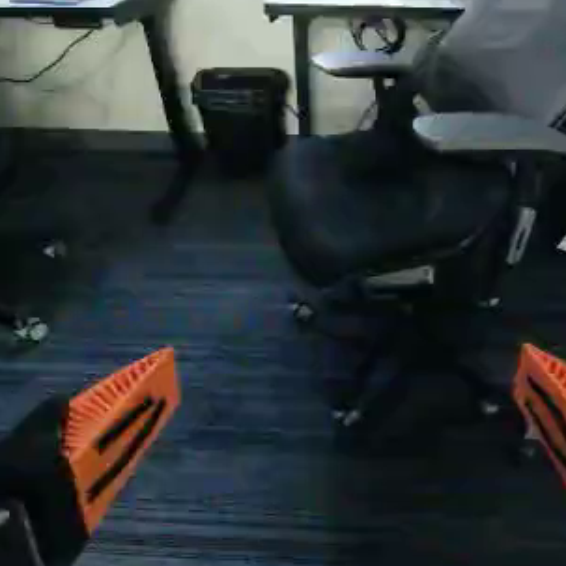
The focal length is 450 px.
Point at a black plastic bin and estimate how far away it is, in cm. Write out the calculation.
Position in the image: (240, 122)
Opposite edges: (240, 68), (240, 174)
Apparent size = 174 - 68 = 106 px
Physical size ≈ 43.2 cm
Distance from the camera = focal length * physical size / apparent size = 450 * 43.2 / 106 = 183.4 cm
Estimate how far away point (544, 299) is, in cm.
143.3
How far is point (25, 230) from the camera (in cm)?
165.0
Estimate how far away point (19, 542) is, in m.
0.100
